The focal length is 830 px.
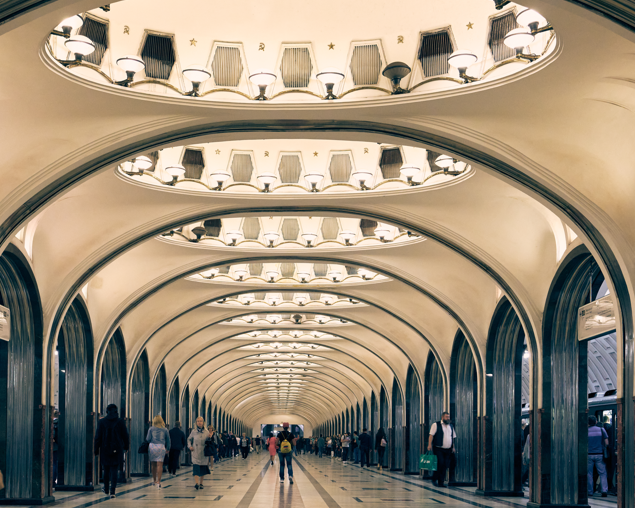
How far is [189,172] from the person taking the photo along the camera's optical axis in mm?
15480

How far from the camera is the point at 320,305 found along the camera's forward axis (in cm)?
2790

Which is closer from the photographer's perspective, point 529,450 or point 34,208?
point 34,208

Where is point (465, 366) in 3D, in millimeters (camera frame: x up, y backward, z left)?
(-3098, -23088, -4083)

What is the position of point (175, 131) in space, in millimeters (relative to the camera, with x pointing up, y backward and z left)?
(1699, -11480, 1977)

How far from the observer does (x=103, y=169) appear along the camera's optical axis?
11996 mm

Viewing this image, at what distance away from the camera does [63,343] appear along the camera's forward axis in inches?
749

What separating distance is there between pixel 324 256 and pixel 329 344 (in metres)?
16.1

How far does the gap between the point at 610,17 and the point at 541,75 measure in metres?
2.63

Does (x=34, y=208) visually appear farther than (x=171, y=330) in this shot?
No

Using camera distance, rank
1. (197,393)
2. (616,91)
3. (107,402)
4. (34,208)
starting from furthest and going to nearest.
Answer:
(197,393), (107,402), (34,208), (616,91)

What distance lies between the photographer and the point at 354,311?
27932 mm

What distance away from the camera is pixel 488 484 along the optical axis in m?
18.1

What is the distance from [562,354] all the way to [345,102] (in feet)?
23.2

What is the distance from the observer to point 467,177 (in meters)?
14.3

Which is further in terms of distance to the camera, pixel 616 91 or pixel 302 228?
pixel 302 228

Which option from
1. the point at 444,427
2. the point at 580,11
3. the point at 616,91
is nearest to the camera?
the point at 580,11

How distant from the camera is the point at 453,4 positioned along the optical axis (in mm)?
10790

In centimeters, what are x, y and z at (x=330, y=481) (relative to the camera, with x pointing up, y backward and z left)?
(-614, -2251, -34)

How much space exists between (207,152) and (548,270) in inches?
269

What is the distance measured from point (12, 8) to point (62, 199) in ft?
28.1

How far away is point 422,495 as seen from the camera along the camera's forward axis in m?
17.6

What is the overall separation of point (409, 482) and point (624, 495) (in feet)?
38.5
